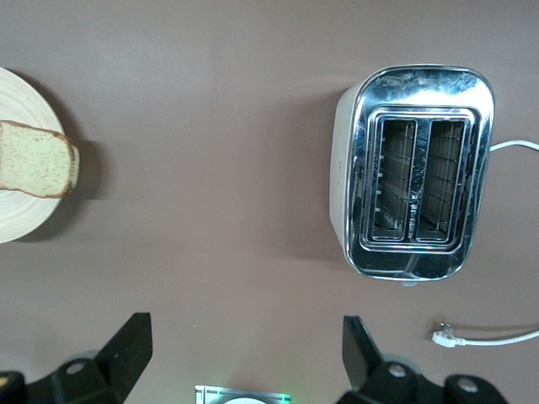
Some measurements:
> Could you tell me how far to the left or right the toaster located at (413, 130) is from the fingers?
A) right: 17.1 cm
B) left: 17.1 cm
A
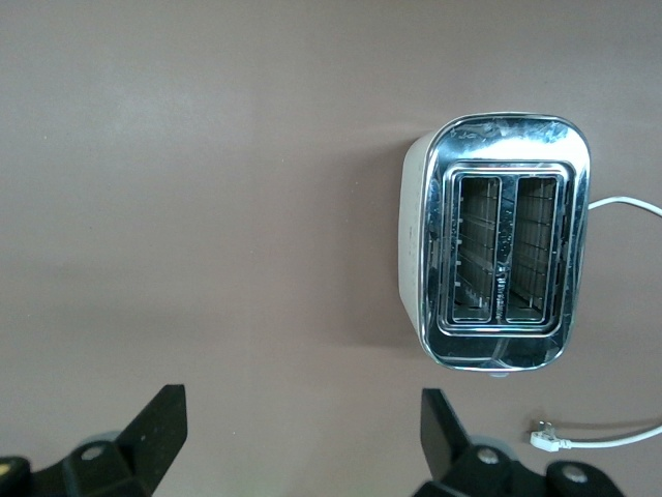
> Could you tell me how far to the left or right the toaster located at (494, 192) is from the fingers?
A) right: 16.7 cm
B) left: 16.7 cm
A
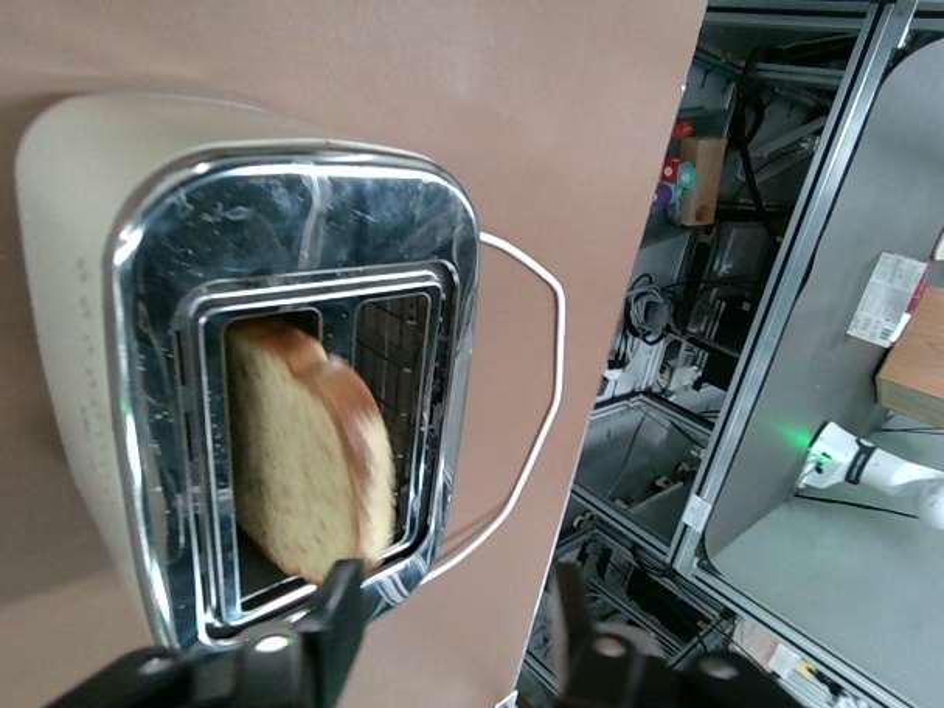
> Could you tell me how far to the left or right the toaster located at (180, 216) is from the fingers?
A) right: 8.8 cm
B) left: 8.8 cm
B
